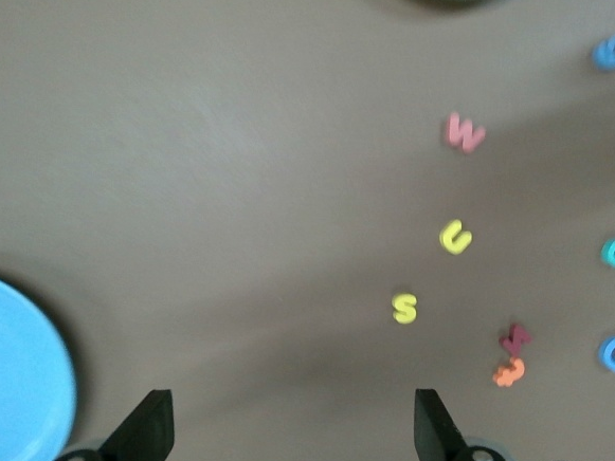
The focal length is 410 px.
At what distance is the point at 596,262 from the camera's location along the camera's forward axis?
381 millimetres

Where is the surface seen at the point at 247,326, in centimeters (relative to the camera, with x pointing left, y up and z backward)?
(5.0, -8.0, -34.2)

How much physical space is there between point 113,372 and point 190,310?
0.255ft

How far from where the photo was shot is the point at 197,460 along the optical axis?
34.2 centimetres

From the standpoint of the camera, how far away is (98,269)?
1.064 feet

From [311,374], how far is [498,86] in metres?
0.302

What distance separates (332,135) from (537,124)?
18.9cm

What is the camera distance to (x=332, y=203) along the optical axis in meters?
0.346

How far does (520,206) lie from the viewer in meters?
0.368

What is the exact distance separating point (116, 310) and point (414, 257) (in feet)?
0.821

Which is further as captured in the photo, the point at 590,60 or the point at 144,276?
the point at 590,60

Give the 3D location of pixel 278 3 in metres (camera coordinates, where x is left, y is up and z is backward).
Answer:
(0.023, 0.181, -0.333)

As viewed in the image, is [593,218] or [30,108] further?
[593,218]

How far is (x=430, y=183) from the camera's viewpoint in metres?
0.356

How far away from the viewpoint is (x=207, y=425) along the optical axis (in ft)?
1.120

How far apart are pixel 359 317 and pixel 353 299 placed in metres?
0.017

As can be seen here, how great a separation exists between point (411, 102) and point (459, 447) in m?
0.298

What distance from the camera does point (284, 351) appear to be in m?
0.347

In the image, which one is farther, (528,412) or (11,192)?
(528,412)

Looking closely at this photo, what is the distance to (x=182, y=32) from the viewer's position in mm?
325

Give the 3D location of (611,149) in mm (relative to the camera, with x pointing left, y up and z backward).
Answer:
(-286, 76, -376)
